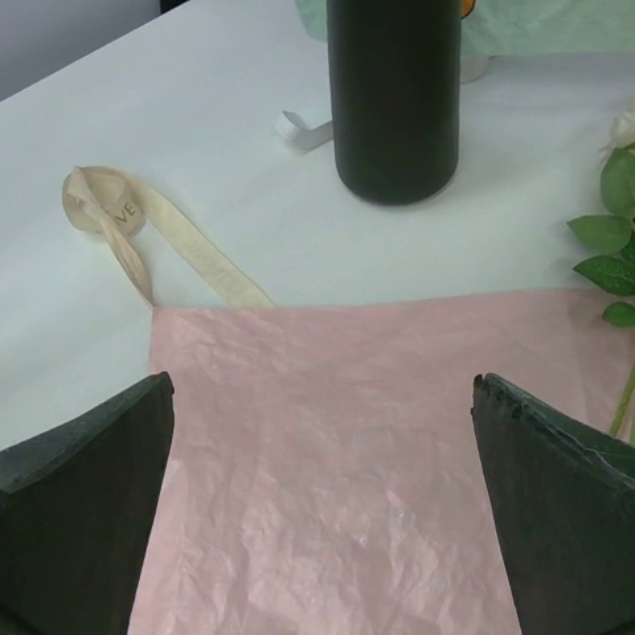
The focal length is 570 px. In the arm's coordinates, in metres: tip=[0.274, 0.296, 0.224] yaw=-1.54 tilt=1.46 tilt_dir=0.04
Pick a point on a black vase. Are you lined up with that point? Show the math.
Black vase: pixel (393, 93)
Spot straight below the gripper: (369, 548)
Offset right in the image ≈ 0.033 m
Offset up in the image ≈ 0.263 m
Image right, in the arm's axes = (cos(yaw), sin(yaw)) = (cos(-1.54), sin(-1.54)) = (0.031, -1.000)
Image up, in the arm's axes = (-sin(yaw), cos(yaw)) = (1.000, 0.031)
Move = offset right × image right + offset up × image up = 0.033 × (0.031, -1.000) + 0.263 × (1.000, 0.031) = (0.264, -0.025) m
Target = tip + move = (0.274, 0.296) + (0.264, -0.025) = (0.538, 0.271) m
Distance to move = √(0.264² + (-0.025)²) = 0.265 m
Lined up (within 0.02 m)? 0.265 ≥ 0.02, so no
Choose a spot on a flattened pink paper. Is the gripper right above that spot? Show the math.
Flattened pink paper: pixel (324, 398)
Spot straight below the gripper: (369, 548)
Offset right in the image ≈ -0.025 m
Offset up in the image ≈ 0.093 m
Image right, in the arm's axes = (cos(yaw), sin(yaw)) = (cos(-1.54), sin(-1.54)) = (0.031, -1.000)
Image up, in the arm's axes = (-sin(yaw), cos(yaw)) = (1.000, 0.031)
Move = offset right × image right + offset up × image up = -0.025 × (0.031, -1.000) + 0.093 × (1.000, 0.031) = (0.092, 0.028) m
Target = tip + move = (0.274, 0.296) + (0.092, 0.028) = (0.366, 0.324) m
Distance to move = √(0.092² + 0.028²) = 0.096 m
Lined up (within 0.02 m)? 0.096 ≥ 0.02, so no
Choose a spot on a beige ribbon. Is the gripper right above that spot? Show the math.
Beige ribbon: pixel (126, 218)
Spot straight below the gripper: (369, 548)
Offset right in the image ≈ -0.189 m
Offset up in the image ≈ 0.258 m
Image right, in the arm's axes = (cos(yaw), sin(yaw)) = (cos(-1.54), sin(-1.54)) = (0.031, -1.000)
Image up, in the arm's axes = (-sin(yaw), cos(yaw)) = (1.000, 0.031)
Move = offset right × image right + offset up × image up = -0.189 × (0.031, -1.000) + 0.258 × (1.000, 0.031) = (0.252, 0.197) m
Target = tip + move = (0.274, 0.296) + (0.252, 0.197) = (0.526, 0.493) m
Distance to move = √(0.252² + 0.197²) = 0.320 m
Lined up (within 0.02 m)? 0.320 ≥ 0.02, so no
